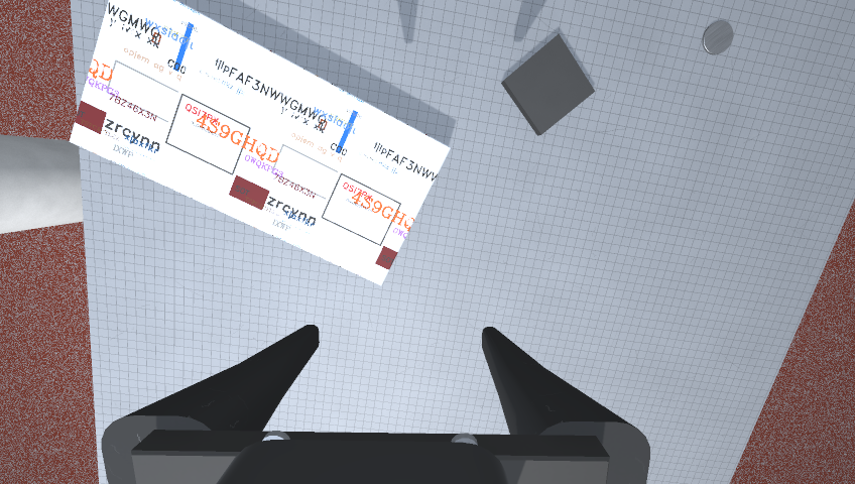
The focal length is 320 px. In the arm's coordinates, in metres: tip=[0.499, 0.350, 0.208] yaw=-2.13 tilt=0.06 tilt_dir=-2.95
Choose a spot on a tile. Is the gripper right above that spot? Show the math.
Tile: pixel (547, 86)
Going straight down, the gripper lands at: (409, 239)
Error right in the image ≈ 0.114 m
Error up in the image ≈ 0.130 m
Image right, in the arm's axes = (cos(yaw), sin(yaw)) = (cos(-2.13), sin(-2.13)) = (-0.531, -0.848)
Image up, in the arm's axes = (-sin(yaw), cos(yaw)) = (0.848, -0.531)
Move = error right × image right + error up × image up = 0.114 × (-0.531, -0.848) + 0.130 × (0.848, -0.531) = (0.050, -0.166) m
Goal = tip + move = (0.499, 0.350) + (0.050, -0.166) = (0.549, 0.184) m
Length of the move = √(0.050² + (-0.166)²) = 0.173 m
Lined up (within 0.02 m)? 0.173 ≥ 0.02, so no
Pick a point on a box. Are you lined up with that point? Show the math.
Box: pixel (253, 135)
Going straight down, the gripper lands at: (409, 239)
Error right in the image ≈ -0.117 m
Error up in the image ≈ 0.087 m
Image right, in the arm's axes = (cos(yaw), sin(yaw)) = (cos(-2.13), sin(-2.13)) = (-0.531, -0.848)
Image up, in the arm's axes = (-sin(yaw), cos(yaw)) = (0.848, -0.531)
Move = error right × image right + error up × image up = -0.117 × (-0.531, -0.848) + 0.087 × (0.848, -0.531) = (0.136, 0.053) m
Goal = tip + move = (0.499, 0.350) + (0.136, 0.053) = (0.635, 0.403) m
Length of the move = √(0.136² + 0.053²) = 0.146 m
Lined up (within 0.02 m)? 0.146 ≥ 0.02, so no
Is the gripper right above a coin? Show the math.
Coin: pixel (717, 37)
Going straight down, the gripper lands at: (409, 239)
Error right in the image ≈ 0.256 m
Error up in the image ≈ 0.172 m
Image right, in the arm's axes = (cos(yaw), sin(yaw)) = (cos(-2.13), sin(-2.13)) = (-0.531, -0.848)
Image up, in the arm's axes = (-sin(yaw), cos(yaw)) = (0.848, -0.531)
Move = error right × image right + error up × image up = 0.256 × (-0.531, -0.848) + 0.172 × (0.848, -0.531) = (0.010, -0.308) m
Goal = tip + move = (0.499, 0.350) + (0.010, -0.308) = (0.509, 0.042) m
Length of the move = √(0.010² + (-0.308)²) = 0.308 m
Lined up (within 0.02 m)? 0.308 ≥ 0.02, so no
